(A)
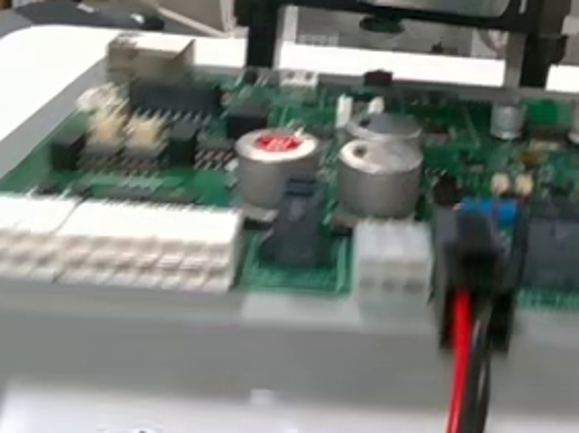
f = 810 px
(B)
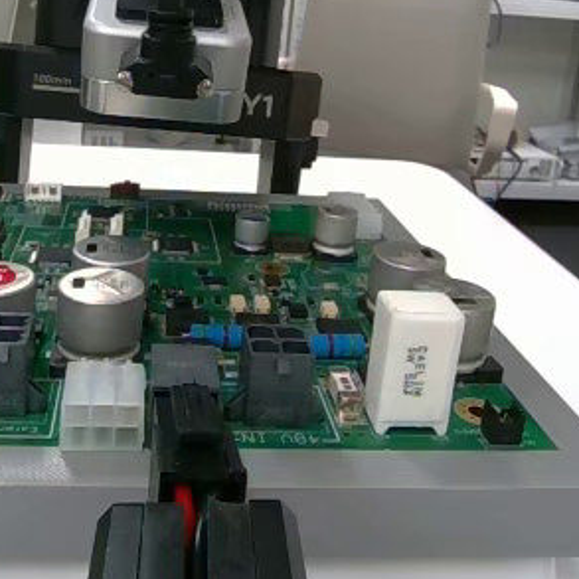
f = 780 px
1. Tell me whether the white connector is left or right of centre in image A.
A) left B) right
B)
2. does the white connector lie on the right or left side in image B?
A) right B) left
B)
